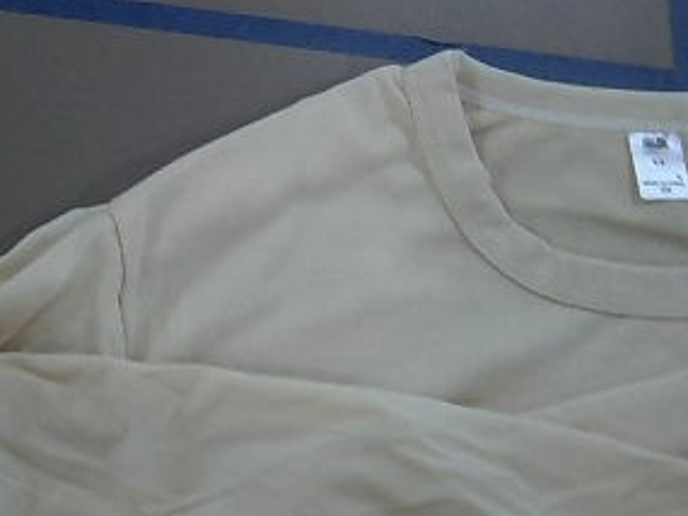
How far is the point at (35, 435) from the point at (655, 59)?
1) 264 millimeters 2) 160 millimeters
1) 264 millimeters
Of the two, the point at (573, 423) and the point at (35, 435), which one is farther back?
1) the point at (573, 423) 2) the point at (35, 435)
1) the point at (573, 423)
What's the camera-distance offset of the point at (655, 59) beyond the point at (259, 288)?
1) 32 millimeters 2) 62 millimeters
2) 62 millimeters
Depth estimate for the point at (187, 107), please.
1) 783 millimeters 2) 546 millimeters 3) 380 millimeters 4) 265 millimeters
3) 380 millimeters
